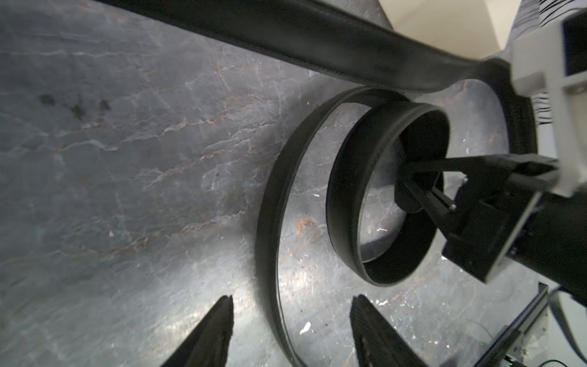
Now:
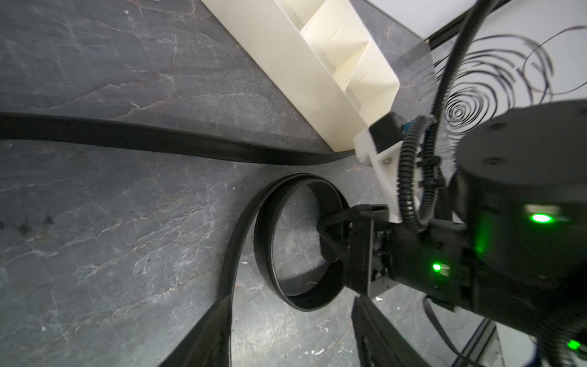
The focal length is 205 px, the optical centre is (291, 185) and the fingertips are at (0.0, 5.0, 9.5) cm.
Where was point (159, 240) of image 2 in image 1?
[227, 152]
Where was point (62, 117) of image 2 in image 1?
out of view
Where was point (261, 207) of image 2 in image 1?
[348, 136]
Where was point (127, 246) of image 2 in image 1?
[194, 154]
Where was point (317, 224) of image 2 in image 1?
[399, 165]
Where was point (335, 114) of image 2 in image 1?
[447, 17]
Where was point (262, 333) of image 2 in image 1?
[330, 275]
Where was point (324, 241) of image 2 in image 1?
[406, 188]
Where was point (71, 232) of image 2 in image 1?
[131, 125]
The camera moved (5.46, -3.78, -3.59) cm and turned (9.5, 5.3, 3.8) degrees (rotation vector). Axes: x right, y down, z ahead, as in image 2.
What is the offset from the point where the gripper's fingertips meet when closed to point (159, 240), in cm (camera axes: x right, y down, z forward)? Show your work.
Same point in image 1: (227, 152)
Lens distortion: small, but non-square pixels can throw off triangulation
Depth by eye ≈ 17.3 cm
Right of the camera ≈ -11.2 cm
Down from the camera ≈ 4.4 cm
Offset = (right, down, depth) − fingertips = (-11.2, 4.4, 17.3) − (0.0, 5.0, 9.5) = (-11.2, -0.6, 7.8) cm
Between the fingers? no
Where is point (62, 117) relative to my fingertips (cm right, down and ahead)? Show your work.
Same point in image 1: out of view, so can't triangulate
Depth by eye ≈ 13.6 cm
Right of the camera ≈ -15.3 cm
Down from the camera ≈ -4.2 cm
Offset = (right, down, depth) − fingertips = (-15.3, -4.2, 13.6) − (0.0, 5.0, 9.5) = (-15.3, -9.2, 4.1) cm
Between the fingers? no
